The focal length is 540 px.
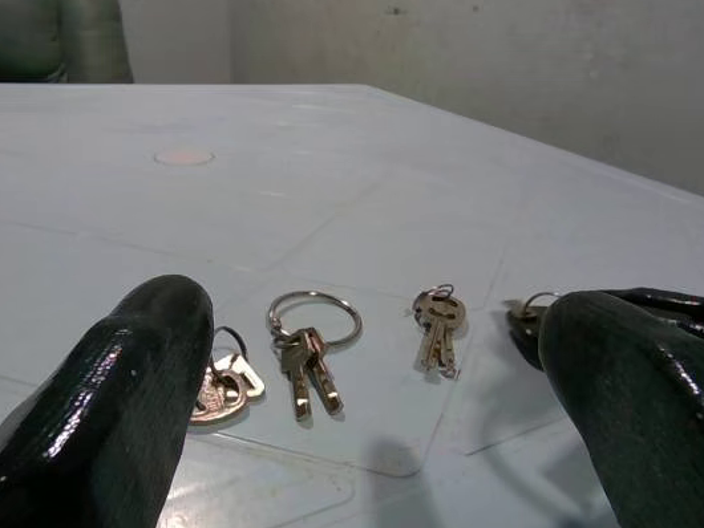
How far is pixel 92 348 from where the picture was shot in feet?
0.224

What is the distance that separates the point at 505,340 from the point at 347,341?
0.235ft

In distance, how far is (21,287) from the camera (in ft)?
0.817

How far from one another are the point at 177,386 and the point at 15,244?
0.259 m

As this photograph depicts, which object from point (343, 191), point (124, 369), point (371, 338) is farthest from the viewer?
point (343, 191)

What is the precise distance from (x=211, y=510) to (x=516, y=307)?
6.85 inches

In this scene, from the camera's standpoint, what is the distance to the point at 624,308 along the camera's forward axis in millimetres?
87

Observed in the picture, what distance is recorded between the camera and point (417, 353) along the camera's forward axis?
230 mm

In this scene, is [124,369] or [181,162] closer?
[124,369]

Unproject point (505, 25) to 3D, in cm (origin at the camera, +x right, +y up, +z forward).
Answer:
(22.8, 35.3, 79.9)

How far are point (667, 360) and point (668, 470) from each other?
0.014m

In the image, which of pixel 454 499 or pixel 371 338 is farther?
pixel 371 338

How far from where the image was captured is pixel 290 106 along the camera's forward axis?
700 mm

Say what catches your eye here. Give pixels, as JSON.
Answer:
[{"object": "large thin steel ring", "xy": [357, 323]}]

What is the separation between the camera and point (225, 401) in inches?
7.55

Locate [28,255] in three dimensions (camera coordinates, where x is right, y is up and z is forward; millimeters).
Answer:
(-169, 5, 277)

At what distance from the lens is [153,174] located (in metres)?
0.409

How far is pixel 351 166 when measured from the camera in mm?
464
